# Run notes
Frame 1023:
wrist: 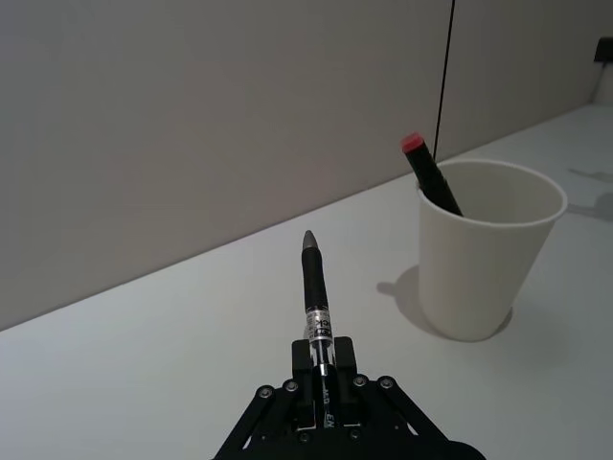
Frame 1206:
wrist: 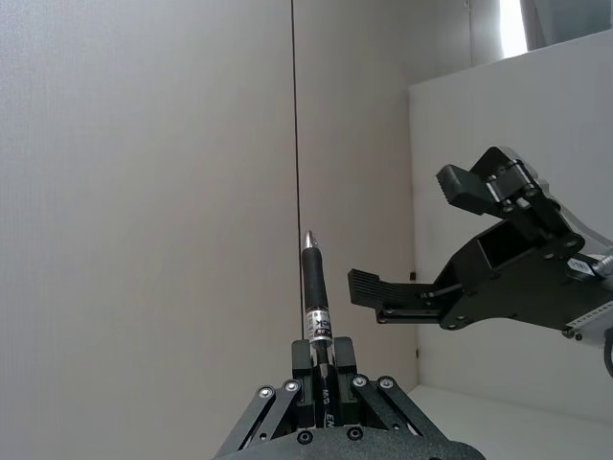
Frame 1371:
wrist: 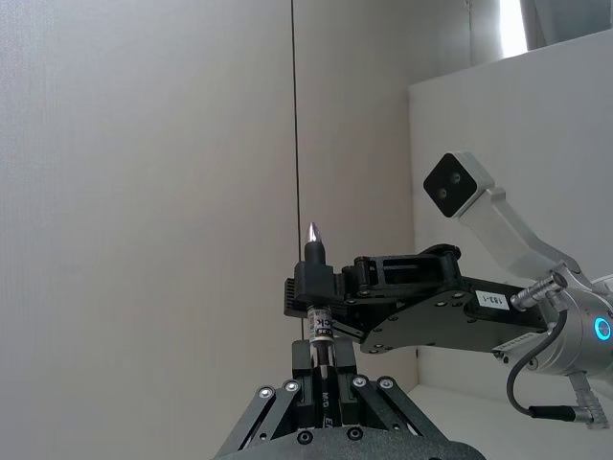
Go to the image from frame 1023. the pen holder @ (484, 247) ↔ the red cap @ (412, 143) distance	7.4 centimetres
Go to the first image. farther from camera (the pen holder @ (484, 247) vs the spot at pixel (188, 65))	The spot at pixel (188, 65)
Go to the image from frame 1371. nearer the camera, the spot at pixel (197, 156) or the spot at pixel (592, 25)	The spot at pixel (197, 156)
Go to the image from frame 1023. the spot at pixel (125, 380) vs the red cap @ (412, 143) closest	The red cap @ (412, 143)
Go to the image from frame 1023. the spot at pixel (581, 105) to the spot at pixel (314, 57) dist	62.6 centimetres
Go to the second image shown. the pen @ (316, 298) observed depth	19.0 centimetres
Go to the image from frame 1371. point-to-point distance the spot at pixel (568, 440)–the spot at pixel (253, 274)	64.6 centimetres
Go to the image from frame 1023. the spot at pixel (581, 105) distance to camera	71.1 centimetres
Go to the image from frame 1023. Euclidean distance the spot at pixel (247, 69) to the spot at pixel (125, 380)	26.7 centimetres
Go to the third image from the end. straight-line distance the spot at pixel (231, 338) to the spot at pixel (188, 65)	22.0 centimetres
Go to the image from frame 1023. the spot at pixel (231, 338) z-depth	29.7 centimetres
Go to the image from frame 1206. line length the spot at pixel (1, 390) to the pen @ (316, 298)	26.4 centimetres
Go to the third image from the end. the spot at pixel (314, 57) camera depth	36.0 centimetres
